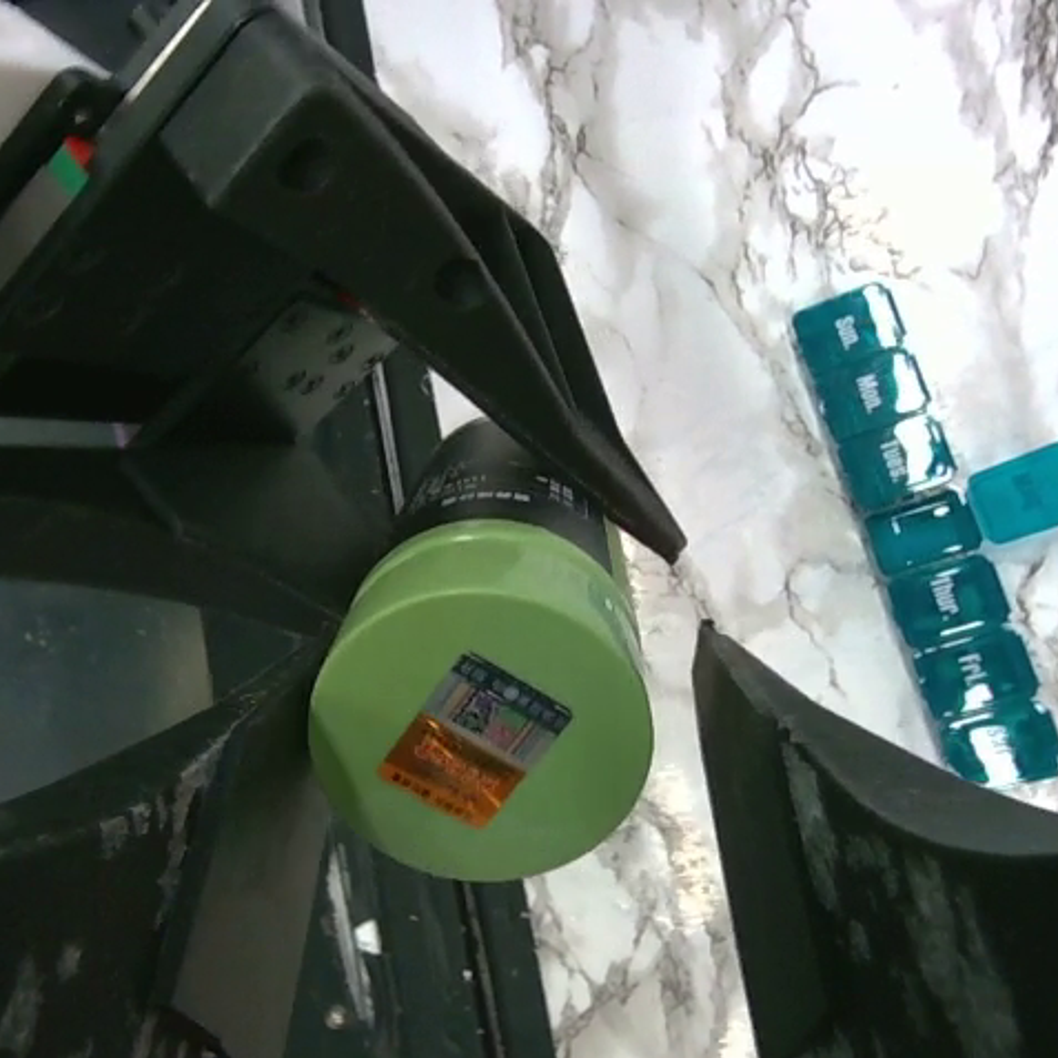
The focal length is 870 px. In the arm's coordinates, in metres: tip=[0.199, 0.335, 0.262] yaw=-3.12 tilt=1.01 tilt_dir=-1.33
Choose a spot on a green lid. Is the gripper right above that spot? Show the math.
Green lid: at (480, 699)
Spot straight below the gripper: (520, 652)
Offset right in the picture: about 0.005 m, after correcting for the viewing angle (in raw pixels, the point is left of the landing spot)
Offset up in the picture: about -0.005 m
Picture right, in the arm's axes = (cos(yaw), sin(yaw)) = (cos(-3.12), sin(-3.12)) = (-1.000, -0.022)
Picture up, in the arm's axes = (-sin(yaw), cos(yaw)) = (0.022, -1.000)
Move = offset right * picture right + offset up * picture up = 0.005 * (-1.000, -0.022) + (-0.005) * (0.022, -1.000) = (-0.005, 0.005) m
Target = tip + move = (0.199, 0.335) + (-0.005, 0.005) = (0.194, 0.340) m
Length of the move = sqrt((-0.005)^2 + 0.005^2) = 0.007 m
Lined up (within 0.02 m)? 0.007 < 0.02, so yes
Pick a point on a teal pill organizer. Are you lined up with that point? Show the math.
Teal pill organizer: at (928, 544)
Spot straight below the gripper: (520, 652)
Offset right in the picture: about 0.079 m
Offset up in the picture: about 0.034 m
Picture right, in the arm's axes = (cos(yaw), sin(yaw)) = (cos(-3.12), sin(-3.12)) = (-1.000, -0.022)
Picture up, in the arm's axes = (-sin(yaw), cos(yaw)) = (0.022, -1.000)
Move = offset right * picture right + offset up * picture up = 0.079 * (-1.000, -0.022) + 0.034 * (0.022, -1.000) = (-0.078, -0.036) m
Target = tip + move = (0.199, 0.335) + (-0.078, -0.036) = (0.121, 0.299) m
Length of the move = sqrt((-0.078)^2 + (-0.036)^2) = 0.086 m
Lined up (within 0.02 m)? 0.086 >= 0.02, so no
